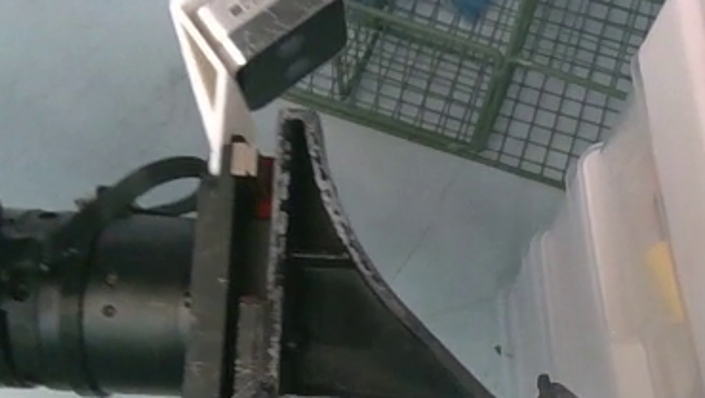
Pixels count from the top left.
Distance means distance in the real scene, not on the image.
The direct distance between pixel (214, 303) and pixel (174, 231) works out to 33 mm.
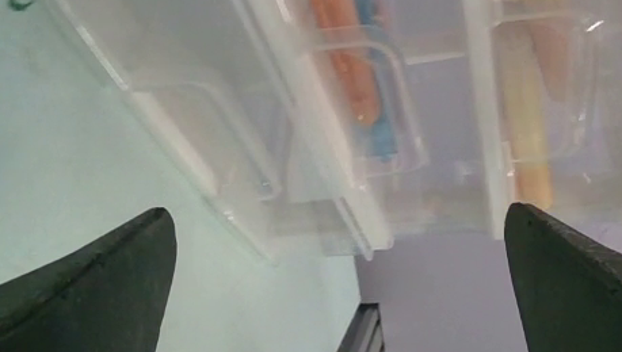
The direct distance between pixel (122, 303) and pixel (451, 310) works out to 533 mm.
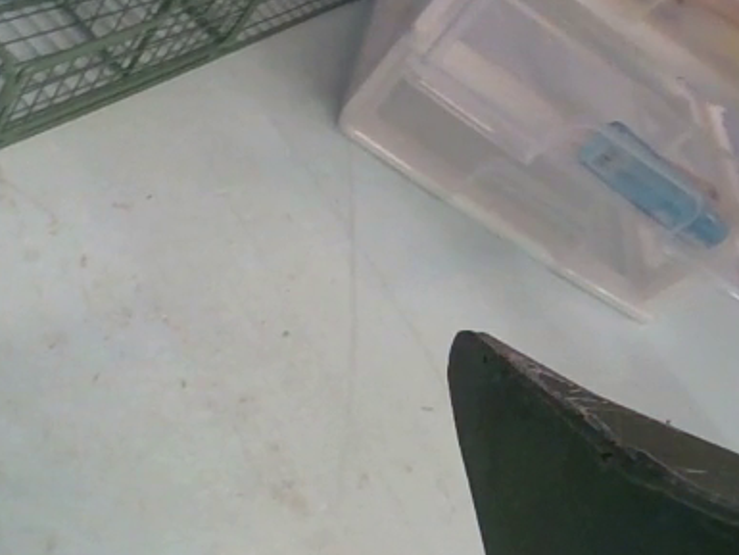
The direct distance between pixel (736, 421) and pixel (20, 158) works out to 444 mm.
